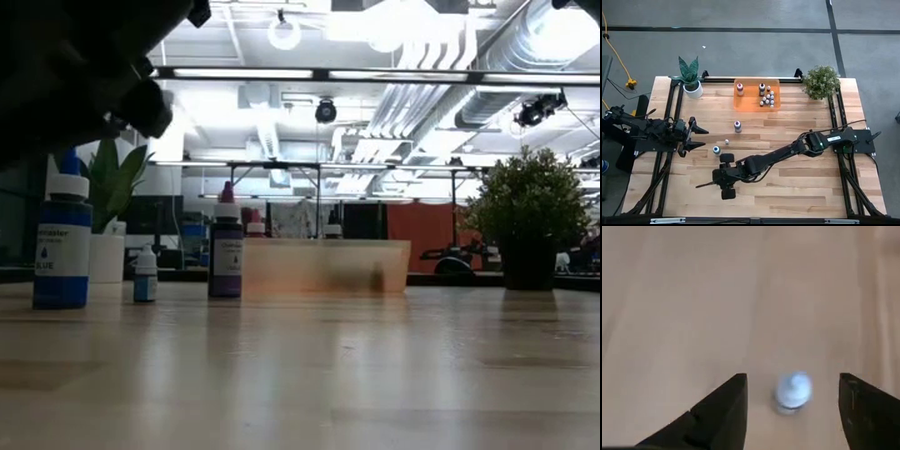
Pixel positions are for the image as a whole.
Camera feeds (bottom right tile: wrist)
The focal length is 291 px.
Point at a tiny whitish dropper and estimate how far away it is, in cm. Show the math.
Location: (792, 391)
Opposite edges: (775, 392), (811, 392)
Size in the image = 811 − 775 = 36 px
Real size ≈ 1.8 cm
Depth = focal length × real size / size in the image = 291 × 1.8 / 36 = 14.6 cm
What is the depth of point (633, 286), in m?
0.201
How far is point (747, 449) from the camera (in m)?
0.164
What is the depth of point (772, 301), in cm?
20.1
